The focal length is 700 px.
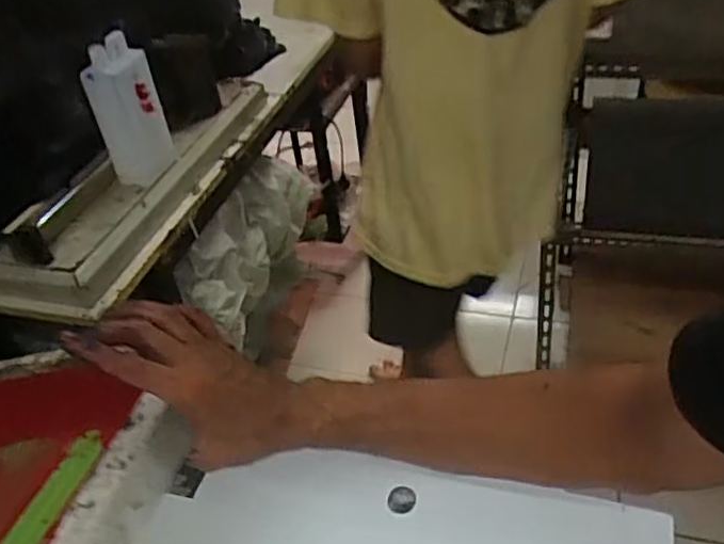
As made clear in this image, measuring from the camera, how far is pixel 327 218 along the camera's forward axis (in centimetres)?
188.9

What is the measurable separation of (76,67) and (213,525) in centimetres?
71.4

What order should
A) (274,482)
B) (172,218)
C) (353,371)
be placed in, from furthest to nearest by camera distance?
(353,371)
(172,218)
(274,482)

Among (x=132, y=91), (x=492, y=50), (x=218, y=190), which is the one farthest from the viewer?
(x=218, y=190)

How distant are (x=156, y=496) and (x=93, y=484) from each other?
4.1 centimetres

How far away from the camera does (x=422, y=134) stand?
3.300 feet

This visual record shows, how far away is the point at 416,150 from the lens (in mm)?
1029

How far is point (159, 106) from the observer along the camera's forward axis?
1.090 meters

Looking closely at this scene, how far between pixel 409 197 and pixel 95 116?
47.9cm

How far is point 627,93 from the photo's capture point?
5.771 ft

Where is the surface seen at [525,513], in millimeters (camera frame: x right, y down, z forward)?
(144, 213, 610)

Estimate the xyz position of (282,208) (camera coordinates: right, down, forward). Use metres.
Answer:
(-0.166, -0.131, 1.472)

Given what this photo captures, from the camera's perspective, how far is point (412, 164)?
1.048 metres

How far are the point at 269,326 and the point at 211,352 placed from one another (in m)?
1.372

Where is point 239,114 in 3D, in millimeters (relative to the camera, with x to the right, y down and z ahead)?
(-223, -285, 1299)

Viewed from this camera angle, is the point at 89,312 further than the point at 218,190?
No

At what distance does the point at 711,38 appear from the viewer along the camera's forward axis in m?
1.281

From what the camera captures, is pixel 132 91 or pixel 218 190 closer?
pixel 132 91

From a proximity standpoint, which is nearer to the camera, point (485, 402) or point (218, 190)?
point (485, 402)

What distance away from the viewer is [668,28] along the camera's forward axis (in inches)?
46.35

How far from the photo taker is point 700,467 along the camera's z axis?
1.380ft

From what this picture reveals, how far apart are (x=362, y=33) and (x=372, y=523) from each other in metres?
0.594

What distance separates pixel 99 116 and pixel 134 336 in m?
0.675
